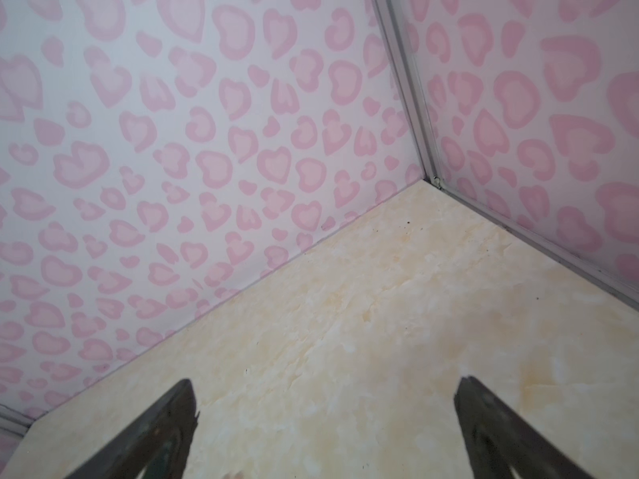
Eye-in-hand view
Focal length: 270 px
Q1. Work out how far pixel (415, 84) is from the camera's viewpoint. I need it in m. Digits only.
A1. 0.513

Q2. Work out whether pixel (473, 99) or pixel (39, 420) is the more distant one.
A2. pixel (39, 420)

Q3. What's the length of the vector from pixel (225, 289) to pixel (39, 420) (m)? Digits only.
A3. 0.560

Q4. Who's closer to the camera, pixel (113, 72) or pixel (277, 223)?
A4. pixel (113, 72)

